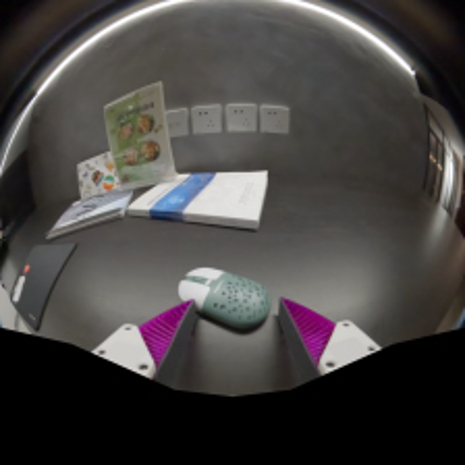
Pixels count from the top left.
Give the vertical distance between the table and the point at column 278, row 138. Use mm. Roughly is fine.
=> About 128 millimeters
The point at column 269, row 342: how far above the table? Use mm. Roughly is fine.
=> About 0 millimeters
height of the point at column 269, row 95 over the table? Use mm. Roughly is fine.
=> About 271 millimeters
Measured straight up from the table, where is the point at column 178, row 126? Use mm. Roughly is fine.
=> About 180 millimeters
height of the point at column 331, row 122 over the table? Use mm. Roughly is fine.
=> About 211 millimeters
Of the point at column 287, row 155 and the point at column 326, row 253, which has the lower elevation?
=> The point at column 326, row 253
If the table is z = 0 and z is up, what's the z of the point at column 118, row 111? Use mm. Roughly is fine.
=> About 273 millimeters
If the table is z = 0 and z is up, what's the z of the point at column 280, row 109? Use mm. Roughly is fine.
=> About 224 millimeters
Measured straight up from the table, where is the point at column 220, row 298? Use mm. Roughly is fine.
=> About 26 millimeters
